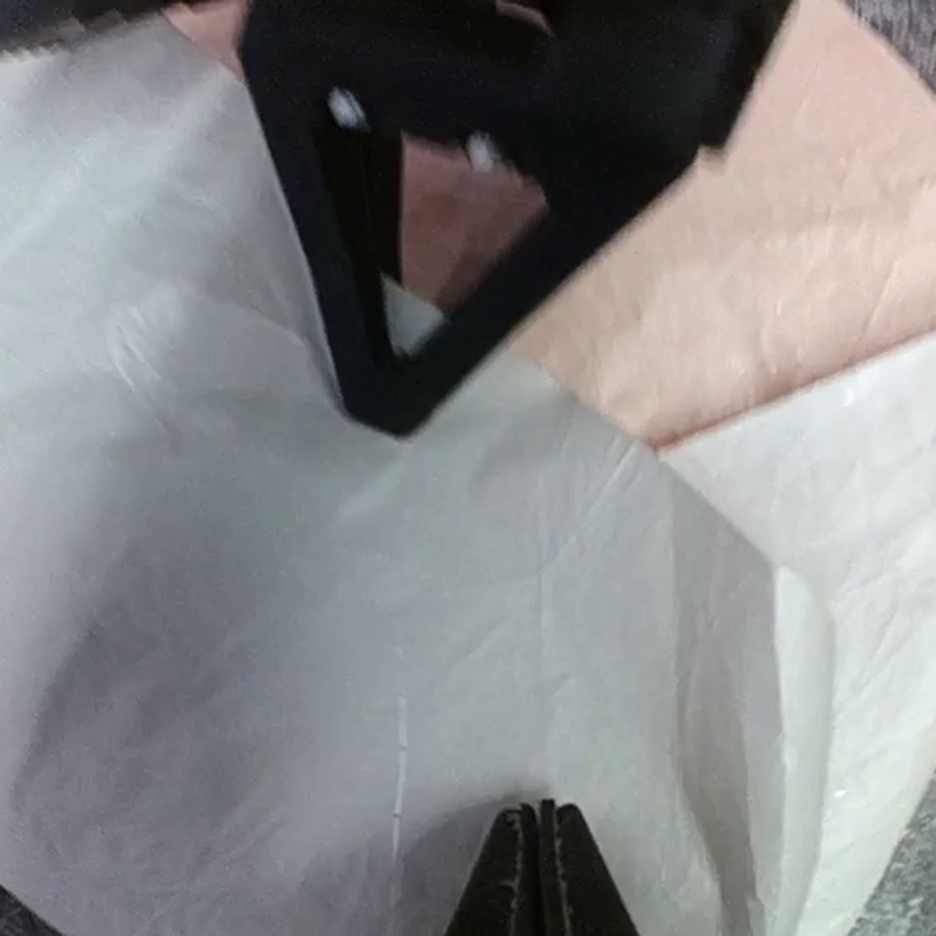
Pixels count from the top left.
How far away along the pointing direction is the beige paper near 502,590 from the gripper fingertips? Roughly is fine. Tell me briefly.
Something like 50 mm.

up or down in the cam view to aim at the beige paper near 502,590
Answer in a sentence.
Move the hand up.

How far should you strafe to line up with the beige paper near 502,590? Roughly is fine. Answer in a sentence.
It's 7 mm to the left.

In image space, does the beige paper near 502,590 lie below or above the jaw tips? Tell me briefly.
The beige paper near 502,590 appears above the jaw tips in the photo.

